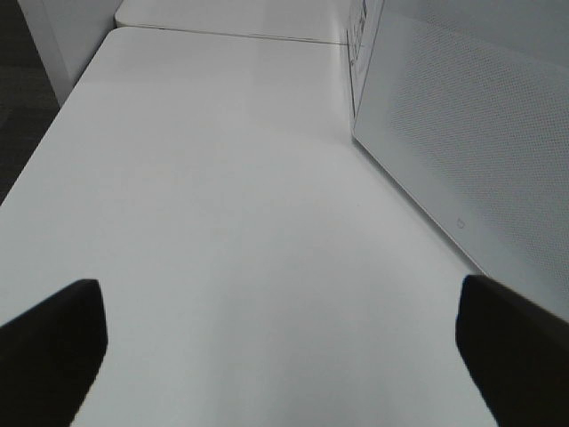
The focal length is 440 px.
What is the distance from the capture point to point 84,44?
670 mm

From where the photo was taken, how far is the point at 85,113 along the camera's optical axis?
57.7 cm

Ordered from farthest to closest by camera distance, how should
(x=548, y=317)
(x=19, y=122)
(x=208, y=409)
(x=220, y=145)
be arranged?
(x=19, y=122)
(x=220, y=145)
(x=208, y=409)
(x=548, y=317)

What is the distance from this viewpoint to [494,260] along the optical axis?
1.349 feet

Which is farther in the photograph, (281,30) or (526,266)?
(281,30)

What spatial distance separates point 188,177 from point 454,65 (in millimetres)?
301

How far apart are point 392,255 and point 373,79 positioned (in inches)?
7.79

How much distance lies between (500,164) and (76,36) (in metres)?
0.591

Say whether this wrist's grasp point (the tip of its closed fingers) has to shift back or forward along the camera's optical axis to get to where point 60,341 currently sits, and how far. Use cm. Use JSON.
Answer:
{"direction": "back", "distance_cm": 2.3}

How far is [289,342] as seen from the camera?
379 mm

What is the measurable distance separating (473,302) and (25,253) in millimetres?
432

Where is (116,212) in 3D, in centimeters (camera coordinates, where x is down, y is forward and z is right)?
(1.9, 46.6, -17.5)

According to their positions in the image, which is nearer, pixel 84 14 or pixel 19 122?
pixel 84 14

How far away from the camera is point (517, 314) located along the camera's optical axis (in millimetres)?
97

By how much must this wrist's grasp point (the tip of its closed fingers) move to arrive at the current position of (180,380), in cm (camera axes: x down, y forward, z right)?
(11.7, 23.3, -8.1)

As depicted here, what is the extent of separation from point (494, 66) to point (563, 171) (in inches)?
3.74

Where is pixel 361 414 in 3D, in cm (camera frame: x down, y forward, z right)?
(17.0, 34.3, 6.1)

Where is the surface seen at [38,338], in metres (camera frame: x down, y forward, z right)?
(0.029, 0.089, -0.049)

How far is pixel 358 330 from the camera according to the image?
39.0 cm

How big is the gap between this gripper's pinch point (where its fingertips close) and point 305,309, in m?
0.290

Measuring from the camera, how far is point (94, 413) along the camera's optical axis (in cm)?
33.4

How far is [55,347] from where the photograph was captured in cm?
9.6

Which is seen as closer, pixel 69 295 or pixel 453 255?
pixel 69 295

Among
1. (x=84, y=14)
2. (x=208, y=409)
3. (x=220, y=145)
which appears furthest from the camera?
(x=84, y=14)

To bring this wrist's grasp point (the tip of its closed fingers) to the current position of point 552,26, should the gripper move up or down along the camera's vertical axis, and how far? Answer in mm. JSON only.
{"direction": "up", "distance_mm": 144}

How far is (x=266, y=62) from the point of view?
2.235 ft

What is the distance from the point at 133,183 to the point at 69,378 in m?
0.415
